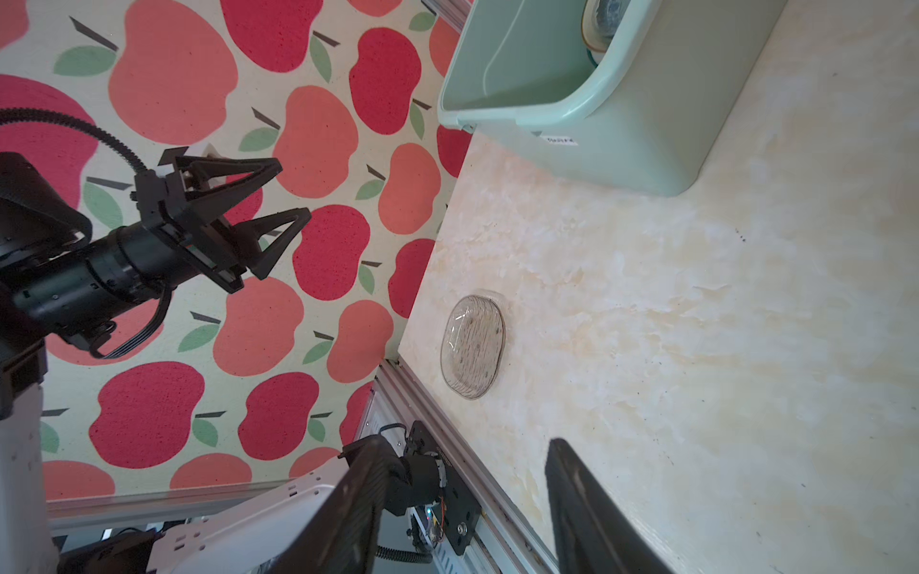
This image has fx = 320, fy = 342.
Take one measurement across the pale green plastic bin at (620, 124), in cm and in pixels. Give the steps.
True span ≈ 29.9 cm
Opposite edges: (439, 97), (736, 97)
Span in the image = 736 - 439 = 297 px
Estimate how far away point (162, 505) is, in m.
0.564
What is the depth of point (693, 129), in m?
0.283
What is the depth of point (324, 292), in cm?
66.2
